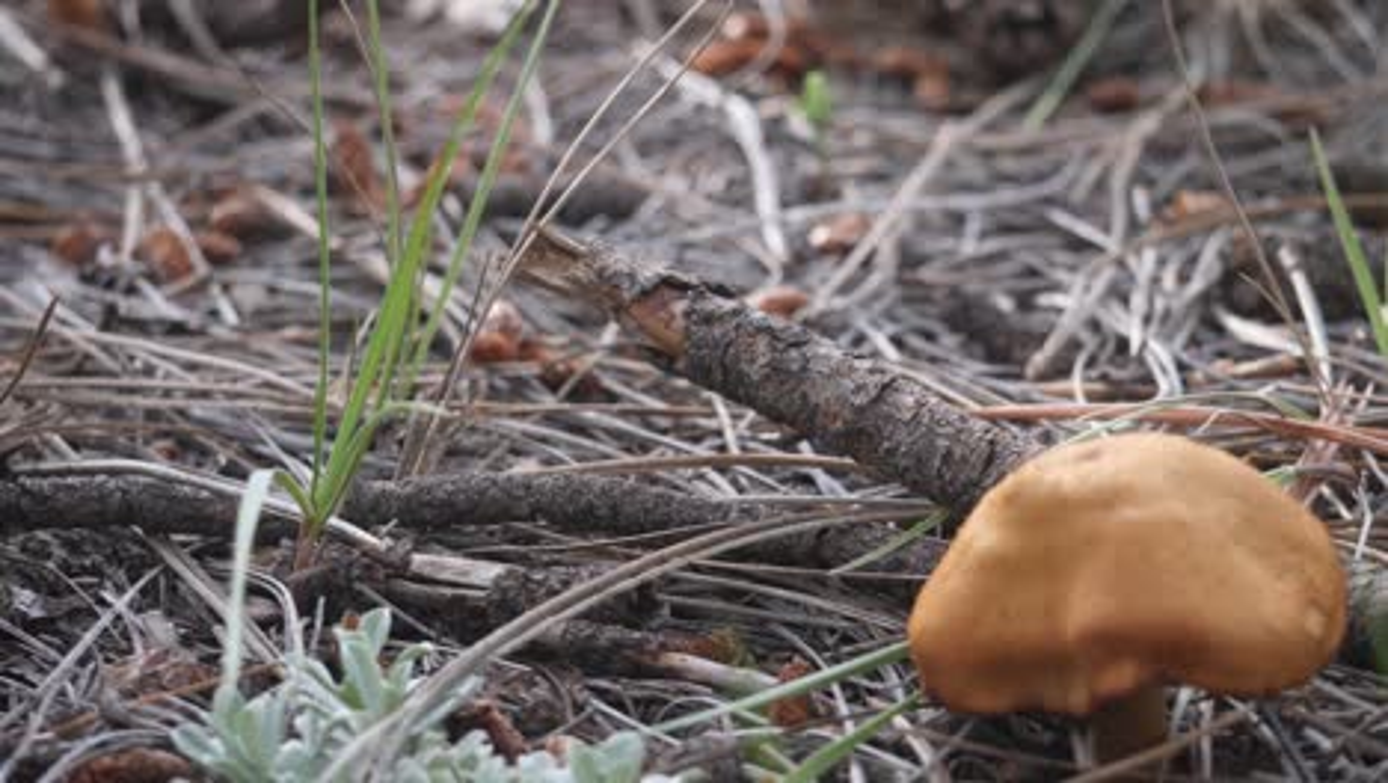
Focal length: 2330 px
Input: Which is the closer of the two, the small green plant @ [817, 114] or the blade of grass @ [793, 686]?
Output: The blade of grass.
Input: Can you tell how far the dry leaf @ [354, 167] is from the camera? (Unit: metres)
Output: 0.48 metres.
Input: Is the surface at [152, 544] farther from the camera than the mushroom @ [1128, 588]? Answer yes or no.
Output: Yes.
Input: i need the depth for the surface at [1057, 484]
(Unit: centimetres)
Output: 25 centimetres.
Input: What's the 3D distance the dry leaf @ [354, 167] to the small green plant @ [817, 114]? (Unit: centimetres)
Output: 10 centimetres.
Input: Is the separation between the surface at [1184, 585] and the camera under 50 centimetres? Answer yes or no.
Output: Yes.
